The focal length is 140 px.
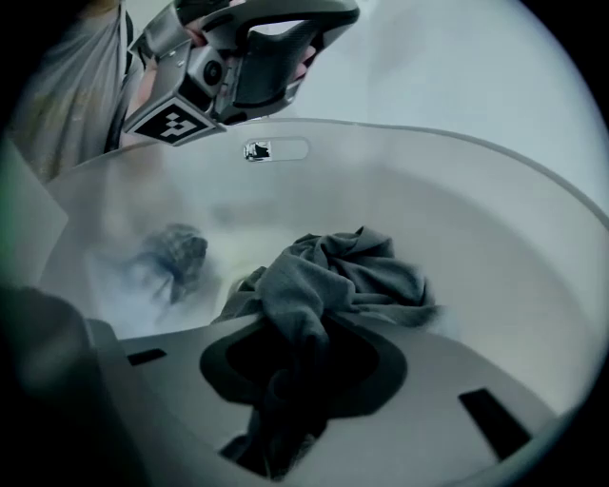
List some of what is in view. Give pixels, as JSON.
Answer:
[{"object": "crumpled grey cloth", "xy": [343, 271]}]

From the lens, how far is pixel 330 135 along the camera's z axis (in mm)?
381

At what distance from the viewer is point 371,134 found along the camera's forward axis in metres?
0.40

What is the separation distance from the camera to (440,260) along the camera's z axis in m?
0.34

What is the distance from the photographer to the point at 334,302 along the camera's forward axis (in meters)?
0.10
